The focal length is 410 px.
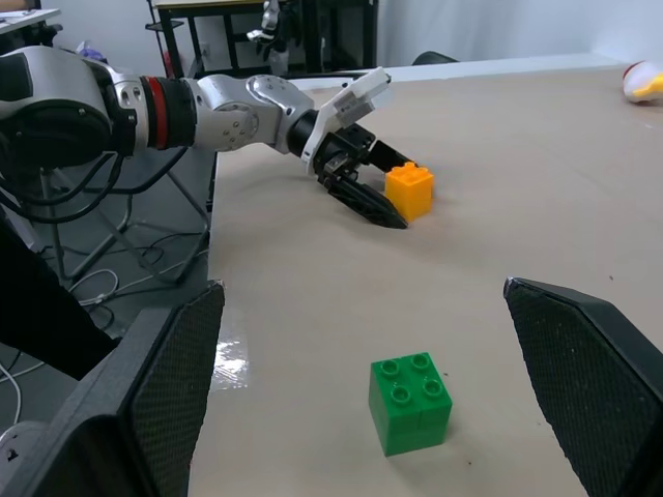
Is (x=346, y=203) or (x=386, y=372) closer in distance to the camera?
(x=386, y=372)

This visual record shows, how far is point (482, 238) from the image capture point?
1.137ft

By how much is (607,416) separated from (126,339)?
0.080 m

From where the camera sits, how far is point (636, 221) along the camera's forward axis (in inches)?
14.19

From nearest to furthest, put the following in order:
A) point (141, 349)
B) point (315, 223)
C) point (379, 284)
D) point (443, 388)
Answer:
point (141, 349)
point (443, 388)
point (379, 284)
point (315, 223)

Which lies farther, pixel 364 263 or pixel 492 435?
pixel 364 263

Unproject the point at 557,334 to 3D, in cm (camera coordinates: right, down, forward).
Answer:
(4.5, 1.7, 8.0)

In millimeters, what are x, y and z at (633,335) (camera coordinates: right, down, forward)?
(51, 15, 68)

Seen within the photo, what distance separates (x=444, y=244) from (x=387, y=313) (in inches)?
3.82

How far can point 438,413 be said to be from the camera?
18.6 cm

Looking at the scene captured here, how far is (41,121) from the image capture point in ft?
0.907

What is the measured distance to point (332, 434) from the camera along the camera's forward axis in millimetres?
210

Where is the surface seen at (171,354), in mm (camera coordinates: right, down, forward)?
(-26, 18, 69)

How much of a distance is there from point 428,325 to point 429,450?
0.083m

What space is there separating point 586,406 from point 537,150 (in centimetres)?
48.6

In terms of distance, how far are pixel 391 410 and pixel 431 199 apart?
0.238 metres

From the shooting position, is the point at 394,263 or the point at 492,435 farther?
the point at 394,263

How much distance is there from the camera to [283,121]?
0.403 m

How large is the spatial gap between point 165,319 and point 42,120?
0.279 m

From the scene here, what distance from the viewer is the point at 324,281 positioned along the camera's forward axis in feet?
1.012

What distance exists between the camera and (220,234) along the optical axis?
0.362 m

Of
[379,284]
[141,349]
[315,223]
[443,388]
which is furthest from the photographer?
[315,223]

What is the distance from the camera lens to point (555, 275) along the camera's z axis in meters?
0.304
